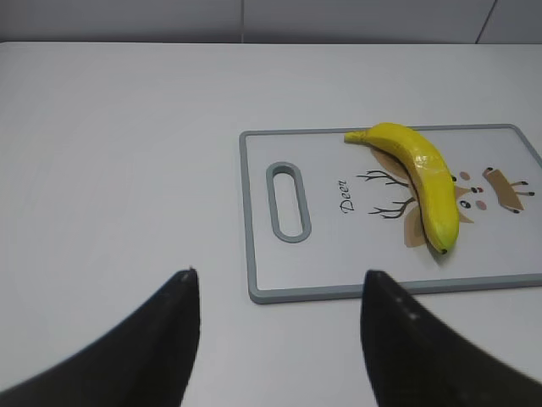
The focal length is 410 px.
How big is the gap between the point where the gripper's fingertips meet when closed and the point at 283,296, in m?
0.264

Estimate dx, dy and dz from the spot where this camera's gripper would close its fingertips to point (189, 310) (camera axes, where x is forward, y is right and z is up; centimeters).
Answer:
(-1.5, -2.3, 0.2)

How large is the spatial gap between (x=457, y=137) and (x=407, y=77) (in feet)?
0.468

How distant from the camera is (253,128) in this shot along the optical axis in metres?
0.535

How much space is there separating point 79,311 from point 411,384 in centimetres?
35.2

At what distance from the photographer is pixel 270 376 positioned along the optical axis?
33.6 cm

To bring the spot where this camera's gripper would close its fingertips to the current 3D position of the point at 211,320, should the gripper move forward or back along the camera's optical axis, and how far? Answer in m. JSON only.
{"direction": "forward", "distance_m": 0.244}

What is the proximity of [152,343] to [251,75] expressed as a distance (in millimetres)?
571

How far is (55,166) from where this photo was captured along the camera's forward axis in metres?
0.479

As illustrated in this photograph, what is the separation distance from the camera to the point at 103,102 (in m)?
0.563

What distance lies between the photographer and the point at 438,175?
1.427 ft

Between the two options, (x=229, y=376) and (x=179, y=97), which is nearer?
(x=229, y=376)

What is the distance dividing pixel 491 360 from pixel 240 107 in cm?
51.6

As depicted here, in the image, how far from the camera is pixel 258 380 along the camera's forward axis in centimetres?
33.4

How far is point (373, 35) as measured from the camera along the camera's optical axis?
0.682 metres

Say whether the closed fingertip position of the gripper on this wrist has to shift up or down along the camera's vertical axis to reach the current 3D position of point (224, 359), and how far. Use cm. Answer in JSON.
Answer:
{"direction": "down", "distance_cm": 10.7}

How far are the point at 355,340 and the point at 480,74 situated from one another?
475 millimetres

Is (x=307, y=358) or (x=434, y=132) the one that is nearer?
(x=307, y=358)

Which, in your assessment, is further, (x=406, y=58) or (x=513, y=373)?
(x=406, y=58)

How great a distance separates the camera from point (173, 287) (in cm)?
10.3

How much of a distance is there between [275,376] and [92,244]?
0.218 meters

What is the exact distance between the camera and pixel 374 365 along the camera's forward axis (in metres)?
0.107

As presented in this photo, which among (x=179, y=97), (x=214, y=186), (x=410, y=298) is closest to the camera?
(x=410, y=298)

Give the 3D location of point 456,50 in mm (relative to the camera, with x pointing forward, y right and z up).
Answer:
(674, 295, 226)

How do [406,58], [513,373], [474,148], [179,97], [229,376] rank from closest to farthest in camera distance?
[513,373] → [229,376] → [474,148] → [179,97] → [406,58]

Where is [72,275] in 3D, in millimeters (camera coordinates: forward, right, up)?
(390, -186, -78)

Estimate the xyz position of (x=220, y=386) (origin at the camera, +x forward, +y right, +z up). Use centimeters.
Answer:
(33.0, -4.1, -15.4)
